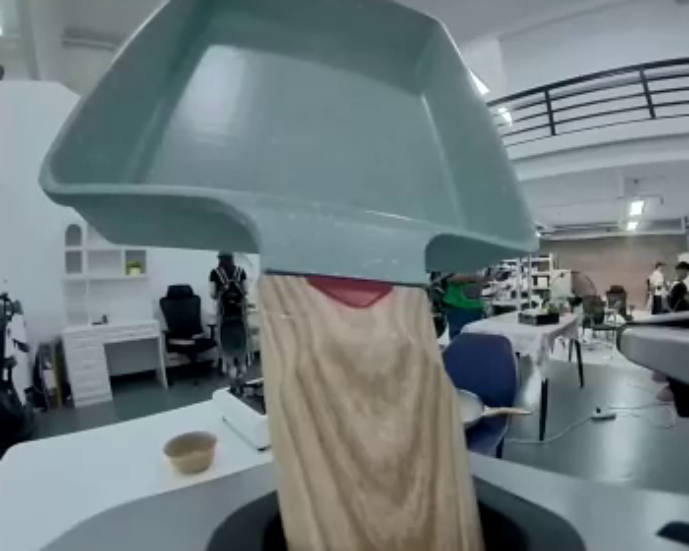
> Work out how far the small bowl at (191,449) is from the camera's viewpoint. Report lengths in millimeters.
Around 547 mm.
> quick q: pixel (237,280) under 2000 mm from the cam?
Nope.
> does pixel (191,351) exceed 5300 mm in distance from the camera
Nope.
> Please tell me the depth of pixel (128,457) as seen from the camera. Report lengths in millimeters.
Around 548 mm.
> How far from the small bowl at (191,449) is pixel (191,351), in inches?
Around 122.3 in.
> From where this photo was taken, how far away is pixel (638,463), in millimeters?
Around 1013 mm.
